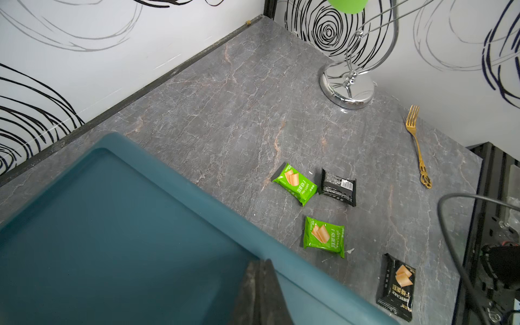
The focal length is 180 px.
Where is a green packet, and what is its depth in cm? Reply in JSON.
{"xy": [324, 236], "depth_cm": 31.8}
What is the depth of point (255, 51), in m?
0.51
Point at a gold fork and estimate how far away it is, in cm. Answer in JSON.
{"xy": [414, 110], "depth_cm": 46.7}
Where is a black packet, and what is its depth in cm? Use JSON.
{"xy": [396, 299], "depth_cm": 29.4}
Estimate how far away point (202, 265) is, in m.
0.10
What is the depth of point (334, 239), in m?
0.32
